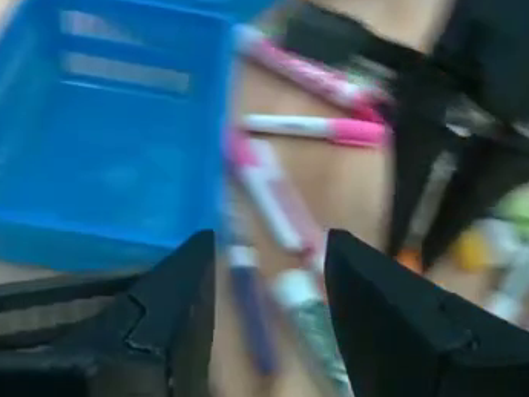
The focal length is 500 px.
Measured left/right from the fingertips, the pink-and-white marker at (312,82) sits 4.4 centimetres to the right.
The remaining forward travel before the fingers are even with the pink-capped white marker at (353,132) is 19.8 centimetres.
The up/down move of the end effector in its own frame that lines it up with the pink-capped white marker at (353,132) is 2.8 centimetres down.
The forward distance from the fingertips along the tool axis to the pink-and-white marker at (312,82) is 23.4 centimetres.
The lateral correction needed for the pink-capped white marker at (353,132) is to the right.
